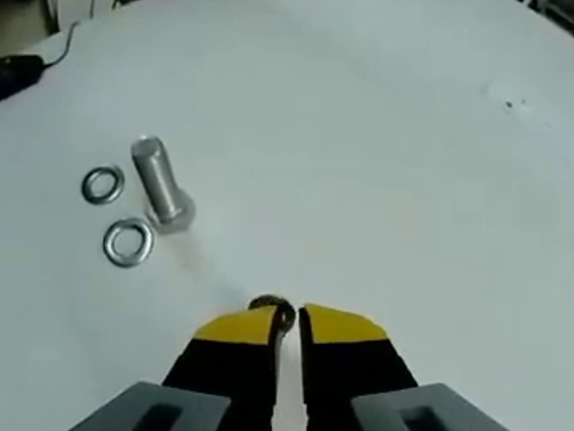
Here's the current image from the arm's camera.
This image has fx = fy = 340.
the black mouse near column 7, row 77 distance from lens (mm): 252
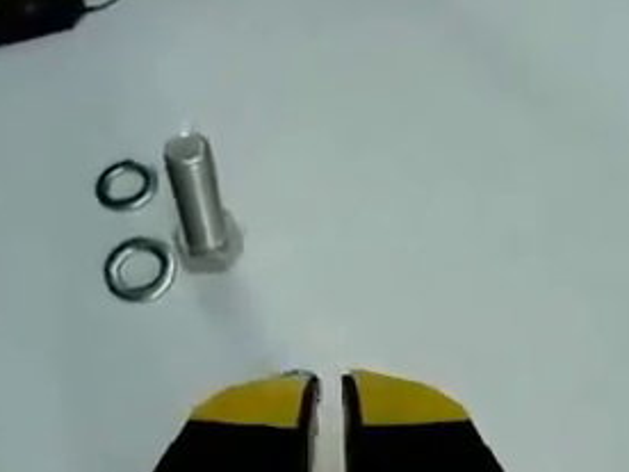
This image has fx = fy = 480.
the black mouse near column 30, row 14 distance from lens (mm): 319
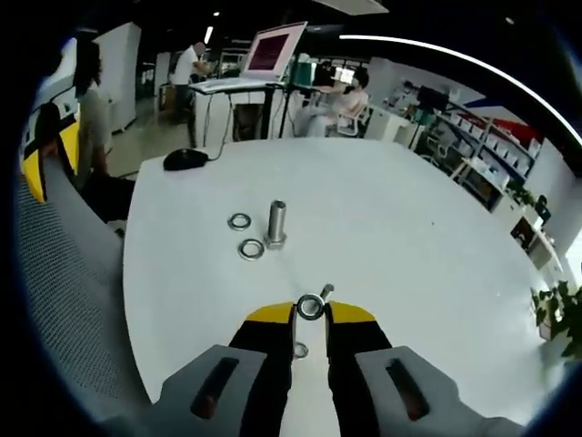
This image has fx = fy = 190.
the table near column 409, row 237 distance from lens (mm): 336
